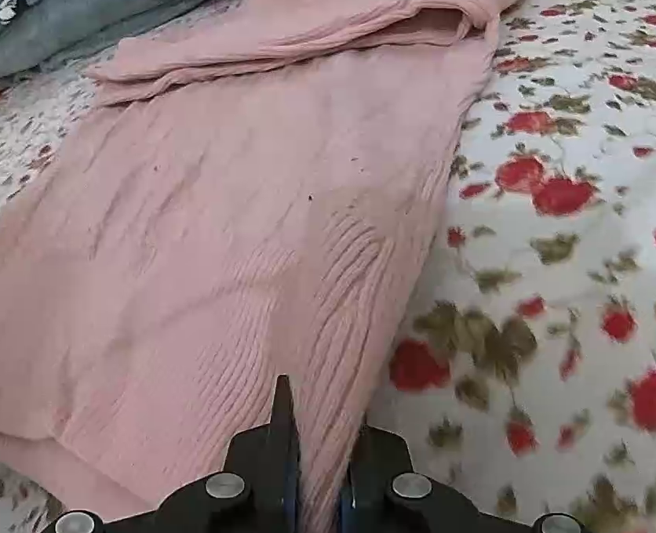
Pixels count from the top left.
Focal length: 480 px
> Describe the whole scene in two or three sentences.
A pink ribbed piece of clothing or cloth lies spread out, partly folded at the top, on a white fabric printed with red flowers and green leaves. A black two-fingered gripper reaches in from the bottom edge, with its fingers on either side of part of the pink fabric. Some grayish-blue fabric is visible in the upper left corner.
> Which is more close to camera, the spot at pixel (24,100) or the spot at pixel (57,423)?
The spot at pixel (57,423)
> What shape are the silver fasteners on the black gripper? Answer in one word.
Round
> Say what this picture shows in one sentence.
A black gripper is at the edge of a pink ribbed cloth item lying on a floral-patterned fabric.
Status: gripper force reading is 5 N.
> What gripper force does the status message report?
5 N
